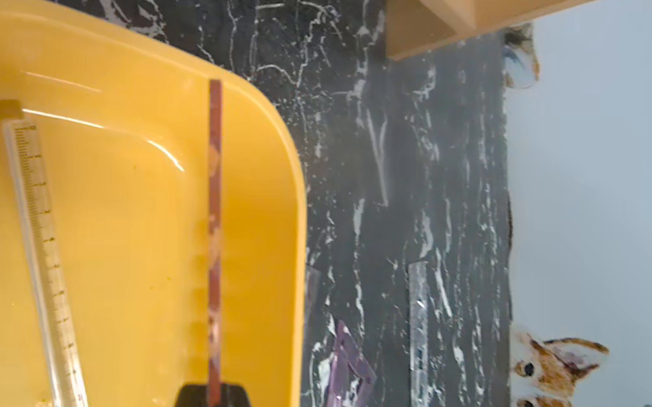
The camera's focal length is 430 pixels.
1. Taking 100 mm as the threshold, is the spot at (332, 260) beyond it from the camera? True or false?
True
2. Pick the farther one: the spot at (356, 200) or the spot at (268, 390).
The spot at (356, 200) is the more distant one.
3. What's the z-distance of the spot at (505, 117) from the camera?
Estimated at 671 mm.
4. Work out how far the spot at (341, 59) is from the camera's viewpoint.
Somewhere near 337 mm.
5. What's the camera depth reading for the spot at (186, 100)?
160 mm, roughly.
6. Tell me how far it is between the spot at (268, 390) and the spot at (341, 59).
Best guess: 234 mm.
7. I need to know: is the spot at (0, 188) over 80 mm from the camera? True or false?
True
